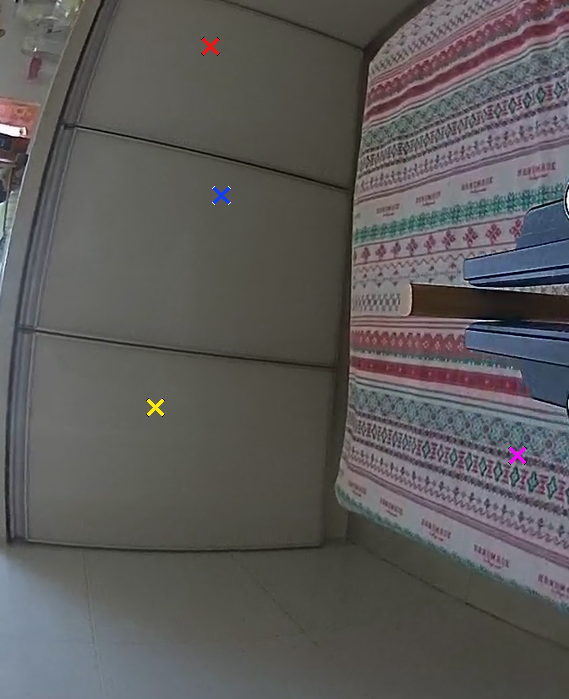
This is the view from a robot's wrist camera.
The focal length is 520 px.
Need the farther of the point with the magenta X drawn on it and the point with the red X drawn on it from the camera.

The point with the red X drawn on it

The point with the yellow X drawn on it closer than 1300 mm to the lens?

Yes

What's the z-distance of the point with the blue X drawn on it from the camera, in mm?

About 1009 mm

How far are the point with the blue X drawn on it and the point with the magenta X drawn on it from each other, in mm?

About 817 mm

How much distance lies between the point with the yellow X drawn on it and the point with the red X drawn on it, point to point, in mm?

About 768 mm

